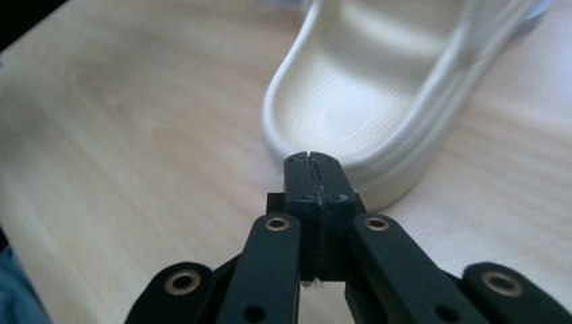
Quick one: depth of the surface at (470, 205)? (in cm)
14.4

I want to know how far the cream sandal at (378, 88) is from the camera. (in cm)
18.6

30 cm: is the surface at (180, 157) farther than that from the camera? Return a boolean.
False

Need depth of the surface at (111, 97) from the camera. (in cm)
26.7

